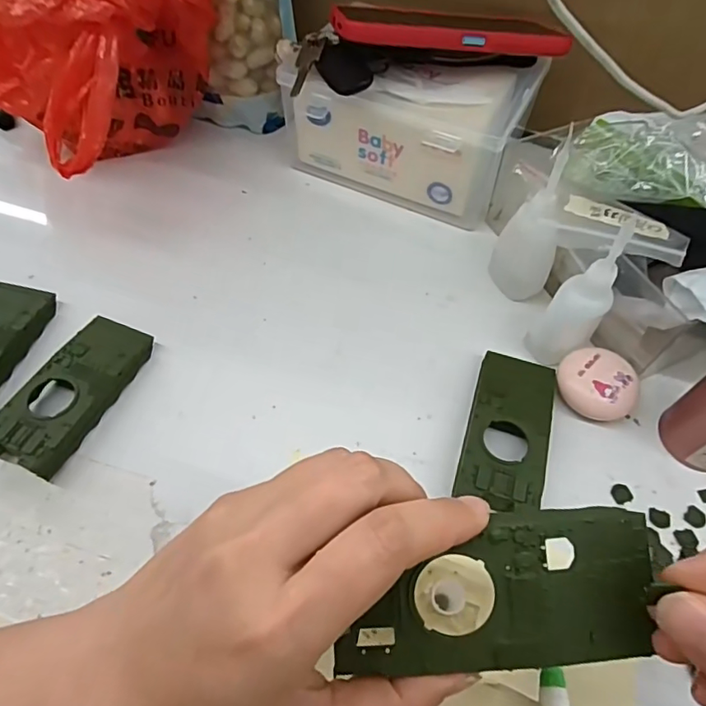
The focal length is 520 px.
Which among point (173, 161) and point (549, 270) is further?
point (173, 161)

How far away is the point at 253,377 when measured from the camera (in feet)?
1.121

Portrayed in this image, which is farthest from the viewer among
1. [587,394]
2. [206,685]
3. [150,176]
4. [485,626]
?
[150,176]

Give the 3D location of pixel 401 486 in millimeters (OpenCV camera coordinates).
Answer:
(15, 42, 165)

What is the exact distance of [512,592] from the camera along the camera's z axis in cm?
16.8

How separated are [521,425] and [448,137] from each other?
0.200 m

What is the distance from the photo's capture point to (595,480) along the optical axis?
1.011ft

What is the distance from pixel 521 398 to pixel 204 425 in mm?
194

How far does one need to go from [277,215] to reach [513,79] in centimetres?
21.3

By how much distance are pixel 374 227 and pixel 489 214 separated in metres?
0.093

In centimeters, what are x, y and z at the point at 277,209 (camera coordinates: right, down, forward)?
(-6.2, -11.9, 43.0)

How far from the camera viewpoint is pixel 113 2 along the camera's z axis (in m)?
0.315

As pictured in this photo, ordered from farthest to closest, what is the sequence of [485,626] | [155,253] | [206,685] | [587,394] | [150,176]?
[150,176]
[155,253]
[587,394]
[485,626]
[206,685]

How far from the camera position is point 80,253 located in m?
0.404

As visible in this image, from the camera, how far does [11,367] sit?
1.102ft

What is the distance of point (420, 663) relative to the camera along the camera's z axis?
169 mm

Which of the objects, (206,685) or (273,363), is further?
(273,363)

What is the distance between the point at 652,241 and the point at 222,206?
31.4 centimetres

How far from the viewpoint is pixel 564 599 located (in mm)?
168

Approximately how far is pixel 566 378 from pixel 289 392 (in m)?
0.175

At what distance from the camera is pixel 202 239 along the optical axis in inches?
16.16

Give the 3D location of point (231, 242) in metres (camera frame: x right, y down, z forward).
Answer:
(-0.095, -0.087, 0.409)

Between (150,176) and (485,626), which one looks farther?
(150,176)
